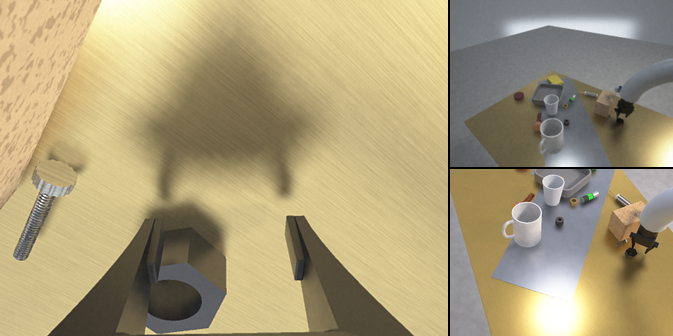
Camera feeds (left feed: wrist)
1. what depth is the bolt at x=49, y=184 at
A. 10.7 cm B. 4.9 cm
A.
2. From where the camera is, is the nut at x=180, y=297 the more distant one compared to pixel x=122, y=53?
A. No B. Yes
B.
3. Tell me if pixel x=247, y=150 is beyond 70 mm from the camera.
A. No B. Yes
B.
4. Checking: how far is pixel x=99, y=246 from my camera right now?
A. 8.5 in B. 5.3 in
B.
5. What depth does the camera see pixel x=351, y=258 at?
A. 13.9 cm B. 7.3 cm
A.
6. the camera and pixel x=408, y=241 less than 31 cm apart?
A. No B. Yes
B.
